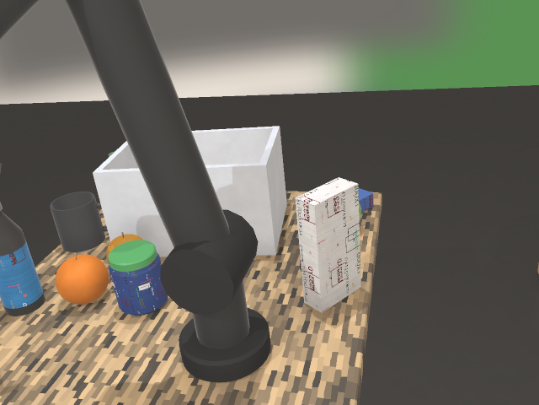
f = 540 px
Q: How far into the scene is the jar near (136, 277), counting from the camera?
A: That's 785 mm.
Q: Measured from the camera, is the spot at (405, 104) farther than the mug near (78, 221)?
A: Yes.
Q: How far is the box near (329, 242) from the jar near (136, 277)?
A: Somewhere around 286 mm.
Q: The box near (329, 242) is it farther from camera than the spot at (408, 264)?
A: No.
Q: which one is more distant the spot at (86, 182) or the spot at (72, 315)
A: The spot at (86, 182) sits farther back.
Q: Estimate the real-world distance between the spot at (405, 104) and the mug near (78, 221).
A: 4258 mm
